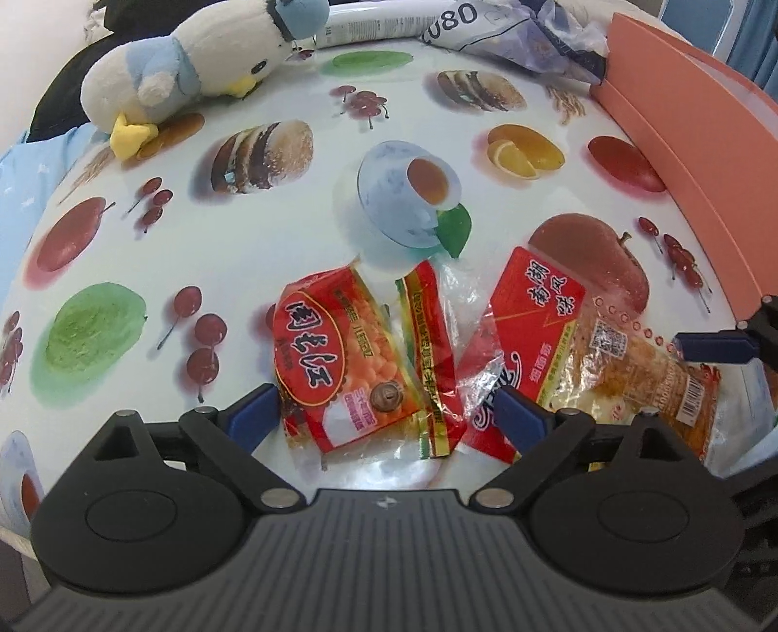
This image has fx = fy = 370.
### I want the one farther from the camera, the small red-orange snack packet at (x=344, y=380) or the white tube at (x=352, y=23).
That's the white tube.

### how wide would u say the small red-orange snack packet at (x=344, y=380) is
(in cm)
Somewhere near 5.1 centimetres.

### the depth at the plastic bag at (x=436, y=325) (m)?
The camera is 0.162 metres from the plastic bag at (x=436, y=325).

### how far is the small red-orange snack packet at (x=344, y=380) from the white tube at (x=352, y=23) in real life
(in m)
Roughly 0.432 metres.

